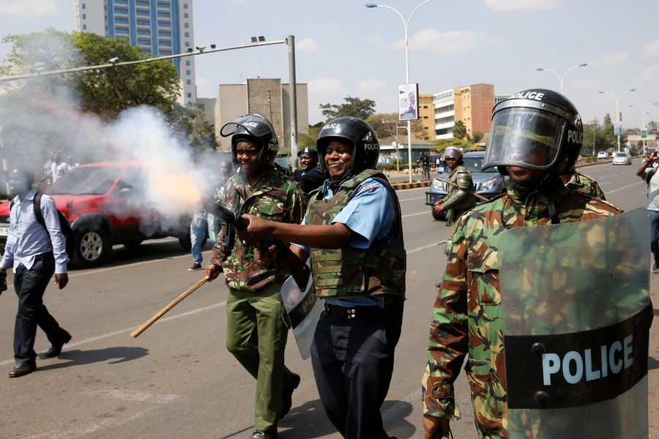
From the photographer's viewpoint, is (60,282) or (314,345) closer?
(314,345)

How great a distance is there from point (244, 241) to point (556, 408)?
142cm

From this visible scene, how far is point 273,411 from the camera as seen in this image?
3691 mm

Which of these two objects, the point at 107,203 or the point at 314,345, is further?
the point at 107,203

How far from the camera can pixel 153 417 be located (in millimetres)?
4180

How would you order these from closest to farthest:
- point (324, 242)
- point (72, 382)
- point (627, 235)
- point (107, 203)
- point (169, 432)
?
point (627, 235), point (324, 242), point (169, 432), point (72, 382), point (107, 203)

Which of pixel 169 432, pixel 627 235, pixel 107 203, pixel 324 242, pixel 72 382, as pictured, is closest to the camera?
pixel 627 235

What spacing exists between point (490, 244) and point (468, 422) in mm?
2420

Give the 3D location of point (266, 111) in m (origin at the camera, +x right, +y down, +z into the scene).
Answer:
(-8.14, -13.88, 79.75)

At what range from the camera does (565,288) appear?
1.75 metres

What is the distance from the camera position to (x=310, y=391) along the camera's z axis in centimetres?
467

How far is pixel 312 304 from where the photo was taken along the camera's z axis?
343 cm

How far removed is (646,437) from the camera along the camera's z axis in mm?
1971

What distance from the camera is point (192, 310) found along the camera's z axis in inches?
280

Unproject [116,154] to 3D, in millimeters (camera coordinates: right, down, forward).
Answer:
(-3900, -1184, 11336)

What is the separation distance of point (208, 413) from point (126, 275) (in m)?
5.66

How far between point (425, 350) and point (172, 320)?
111 inches

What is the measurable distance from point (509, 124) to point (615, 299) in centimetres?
66

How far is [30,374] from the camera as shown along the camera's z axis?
5.13 metres

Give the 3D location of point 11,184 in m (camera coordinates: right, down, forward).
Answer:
(-2.75, -0.30, 5.36)

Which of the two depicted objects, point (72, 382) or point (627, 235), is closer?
point (627, 235)

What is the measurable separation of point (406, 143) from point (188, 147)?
66411 millimetres

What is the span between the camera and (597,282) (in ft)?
5.80
